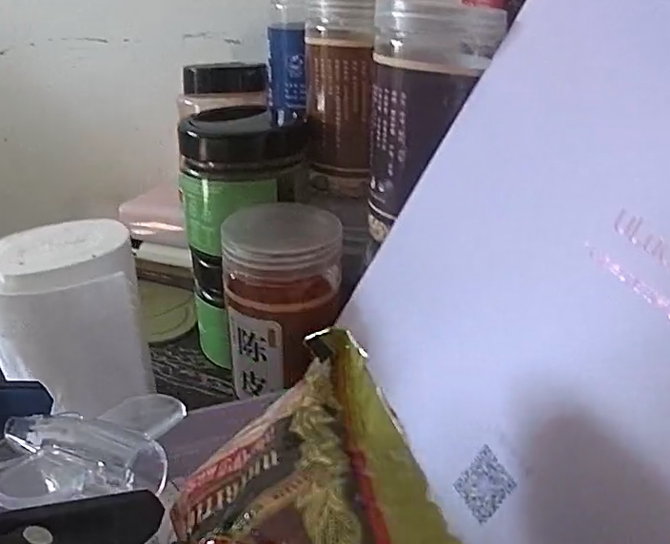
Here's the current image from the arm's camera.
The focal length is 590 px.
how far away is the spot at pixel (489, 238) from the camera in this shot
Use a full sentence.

The distance from the camera to the spot at pixel (489, 238) is 20.3 cm.

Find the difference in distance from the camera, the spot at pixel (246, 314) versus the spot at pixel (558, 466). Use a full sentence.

The spot at pixel (246, 314) sits deeper in the scene than the spot at pixel (558, 466), by 12.9 cm.

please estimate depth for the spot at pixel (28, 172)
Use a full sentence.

Along the camera's viewing axis, the spot at pixel (28, 172) is 56.5 cm out.

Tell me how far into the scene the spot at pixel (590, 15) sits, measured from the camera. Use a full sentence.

The z-distance from the camera to the spot at pixel (590, 15) is 19.2 cm.

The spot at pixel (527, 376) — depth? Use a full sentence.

In camera coordinates, the spot at pixel (527, 376) has a depth of 17.2 cm.

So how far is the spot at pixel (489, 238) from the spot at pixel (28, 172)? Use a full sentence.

Between the spot at pixel (489, 238) and the spot at pixel (28, 172), the distance is 53.3 cm.

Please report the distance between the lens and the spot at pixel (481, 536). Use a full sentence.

The picture puts the spot at pixel (481, 536) at a depth of 16.5 cm.

